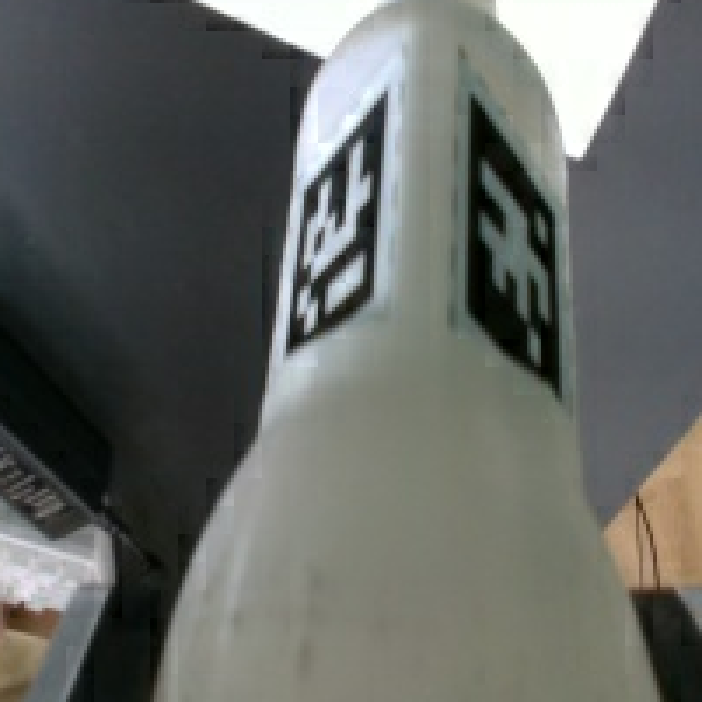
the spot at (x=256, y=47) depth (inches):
9.0
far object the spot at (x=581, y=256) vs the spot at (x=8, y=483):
spot at (x=8, y=483)
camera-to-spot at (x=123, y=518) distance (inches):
17.5
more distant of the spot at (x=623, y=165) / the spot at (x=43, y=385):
spot at (x=43, y=385)
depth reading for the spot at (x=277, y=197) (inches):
10.5
